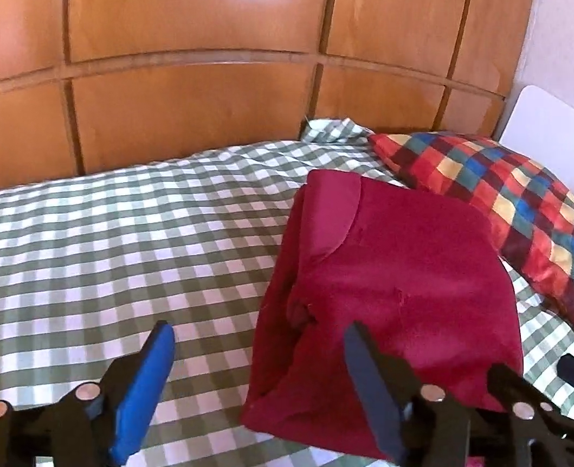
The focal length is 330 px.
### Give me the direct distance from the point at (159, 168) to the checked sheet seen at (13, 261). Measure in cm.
22.4 cm

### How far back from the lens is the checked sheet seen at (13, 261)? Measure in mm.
241 mm

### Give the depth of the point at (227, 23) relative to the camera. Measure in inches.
15.7 in

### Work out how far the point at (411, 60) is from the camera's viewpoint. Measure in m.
0.589 m

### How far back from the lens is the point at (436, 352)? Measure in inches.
7.1 in

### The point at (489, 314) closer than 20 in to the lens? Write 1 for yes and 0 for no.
1

